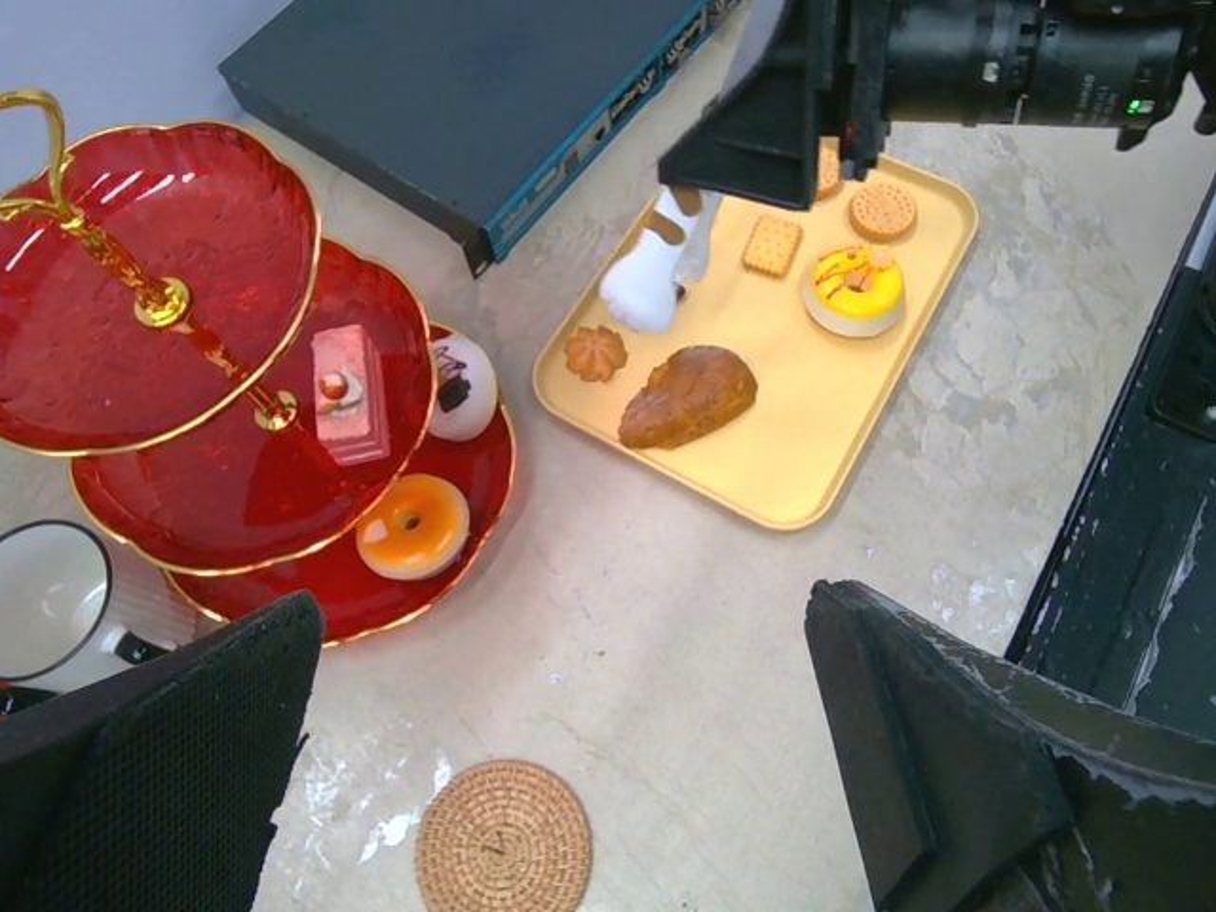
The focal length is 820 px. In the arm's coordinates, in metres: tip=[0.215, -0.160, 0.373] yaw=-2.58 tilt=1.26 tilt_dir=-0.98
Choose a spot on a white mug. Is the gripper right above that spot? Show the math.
White mug: at (56, 589)
Spot straight below the gripper: (652, 763)
Offset right in the picture: about -0.329 m
Offset up in the picture: about 0.085 m
Picture right, in the arm's axes = (cos(yaw), sin(yaw)) = (cos(-2.58), sin(-2.58)) = (-0.846, -0.533)
Picture up, in the arm's axes = (-sin(yaw), cos(yaw)) = (0.533, -0.846)
Move = offset right * picture right + offset up * picture up = -0.329 * (-0.846, -0.533) + 0.085 * (0.533, -0.846) = (0.324, 0.103) m
Target = tip + move = (0.215, -0.160) + (0.324, 0.103) = (0.539, -0.057) m
Length of the move = sqrt(0.324^2 + 0.103^2) = 0.340 m
Lined up (within 0.02 m)? 0.340 >= 0.02, so no
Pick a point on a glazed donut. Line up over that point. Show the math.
Glazed donut: at (415, 523)
Spot straight below the gripper: (652, 763)
Offset right in the picture: about -0.143 m
Offset up in the picture: about 0.137 m
Picture right, in the arm's axes = (cos(yaw), sin(yaw)) = (cos(-2.58), sin(-2.58)) = (-0.846, -0.533)
Picture up, in the arm's axes = (-sin(yaw), cos(yaw)) = (0.533, -0.846)
Move = offset right * picture right + offset up * picture up = -0.143 * (-0.846, -0.533) + 0.137 * (0.533, -0.846) = (0.194, -0.040) m
Target = tip + move = (0.215, -0.160) + (0.194, -0.040) = (0.409, -0.200) m
Length of the move = sqrt(0.194^2 + (-0.040)^2) = 0.198 m
Lined up already (within 0.02 m)? 0.198 >= 0.02, so no
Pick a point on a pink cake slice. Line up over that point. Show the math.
Pink cake slice: at (354, 436)
Spot straight below the gripper: (652, 763)
Offset right in the picture: about -0.140 m
Offset up in the picture: about 0.142 m
Picture right, in the arm's axes = (cos(yaw), sin(yaw)) = (cos(-2.58), sin(-2.58)) = (-0.846, -0.533)
Picture up, in the arm's axes = (-sin(yaw), cos(yaw)) = (0.533, -0.846)
Move = offset right * picture right + offset up * picture up = -0.140 * (-0.846, -0.533) + 0.142 * (0.533, -0.846) = (0.194, -0.046) m
Target = tip + move = (0.215, -0.160) + (0.194, -0.046) = (0.409, -0.206) m
Length of the move = sqrt(0.194^2 + (-0.046)^2) = 0.199 m
Lined up already (within 0.02 m)? 0.199 >= 0.02, so no
